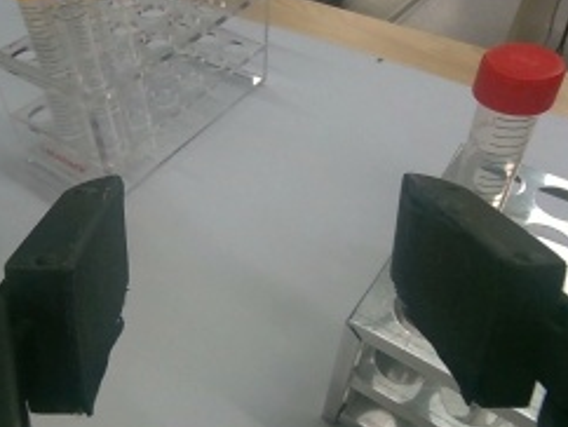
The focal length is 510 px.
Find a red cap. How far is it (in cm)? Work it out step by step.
Location: (519, 71)
Edges: (480, 65), (558, 91)
Size in the image = √((558 - 480)² + (91 - 65)²) = 82 px
Actual size ≈ 2.0 cm
Depth = focal length × actual size / size in the image = 510 × 2.0 / 82 = 12.4 cm
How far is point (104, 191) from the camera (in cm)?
9.3
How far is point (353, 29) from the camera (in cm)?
46.5
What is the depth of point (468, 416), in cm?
16.0
